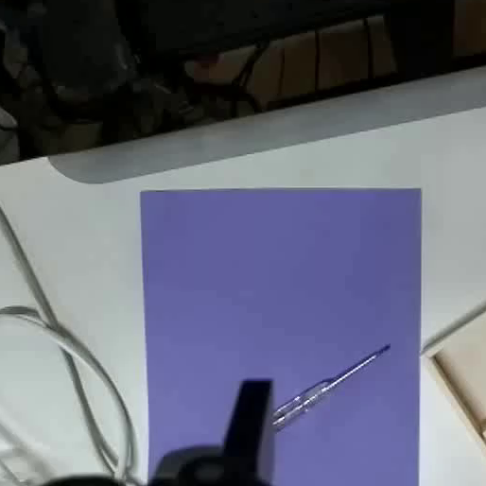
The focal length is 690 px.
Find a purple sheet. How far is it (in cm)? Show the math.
Pixel: (281, 265)
Opposite edges: (147, 366), (418, 366)
Size in the image = 418 - 147 = 271 px
Actual size ≈ 25.6 cm
Distance from the camera = focal length * actual size / size in the image = 690 * 25.6 / 271 = 65.2 cm
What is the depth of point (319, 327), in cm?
63.2
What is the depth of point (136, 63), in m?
0.56
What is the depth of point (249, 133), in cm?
62.1
